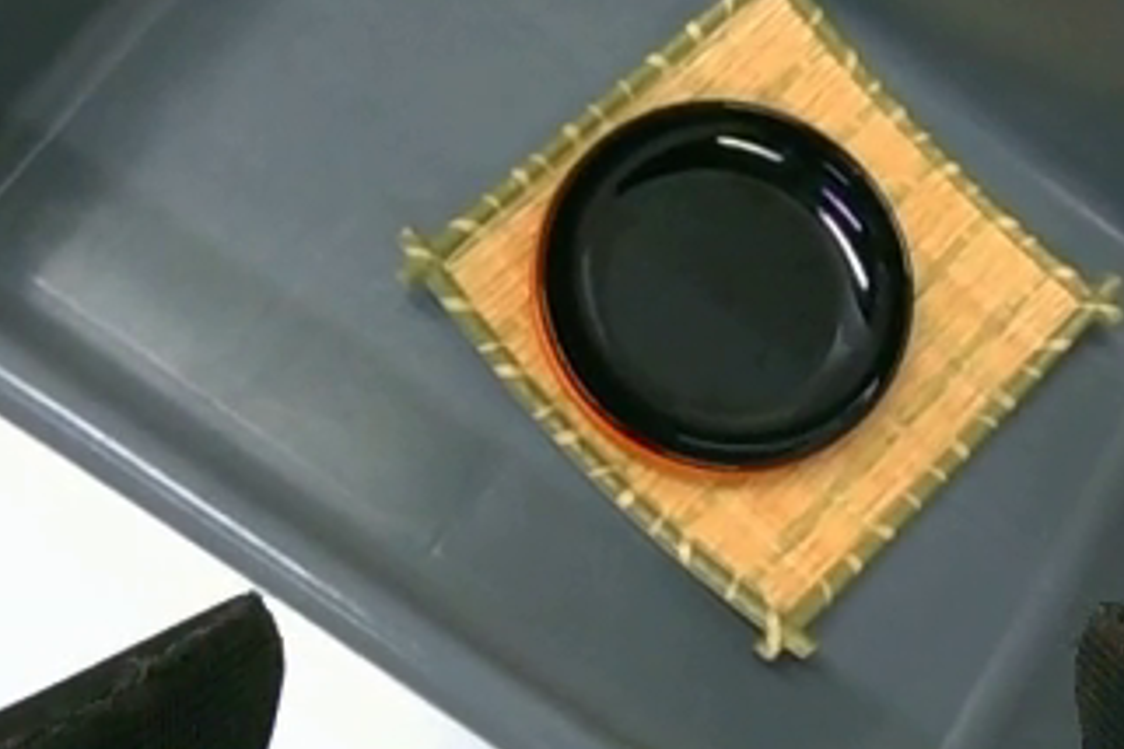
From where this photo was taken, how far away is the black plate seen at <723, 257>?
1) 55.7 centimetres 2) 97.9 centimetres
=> 1
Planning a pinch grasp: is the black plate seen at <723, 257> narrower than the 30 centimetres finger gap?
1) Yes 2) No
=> 1
